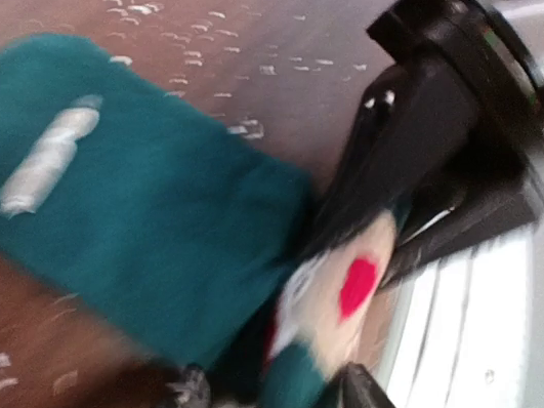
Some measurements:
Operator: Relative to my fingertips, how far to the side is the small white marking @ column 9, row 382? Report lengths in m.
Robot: 0.083 m to the left
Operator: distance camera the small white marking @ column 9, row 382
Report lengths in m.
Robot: About 0.076 m
